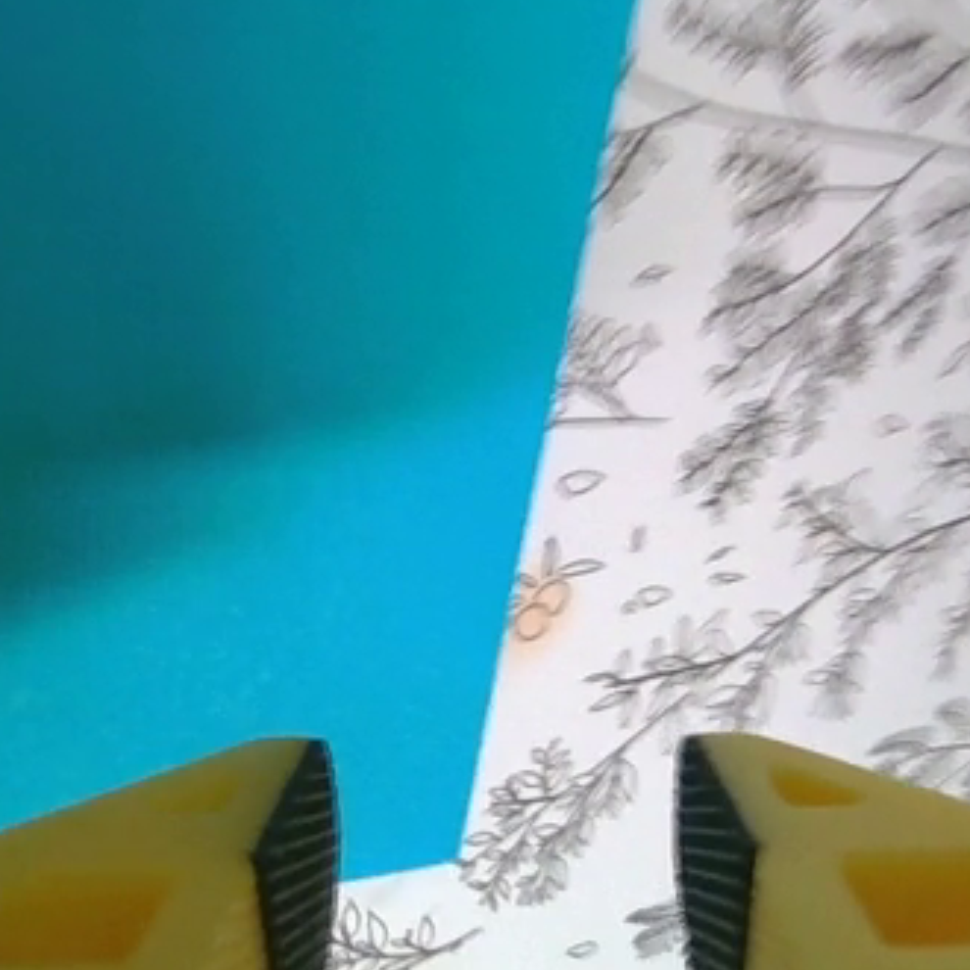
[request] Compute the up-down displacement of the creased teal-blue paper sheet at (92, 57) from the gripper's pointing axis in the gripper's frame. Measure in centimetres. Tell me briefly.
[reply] Offset is 5.2 centimetres up.
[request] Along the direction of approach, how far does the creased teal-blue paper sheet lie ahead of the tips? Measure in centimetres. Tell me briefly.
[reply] Around 3.3 centimetres to go.
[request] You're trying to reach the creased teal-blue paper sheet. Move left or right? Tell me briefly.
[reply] It's left for the creased teal-blue paper sheet.
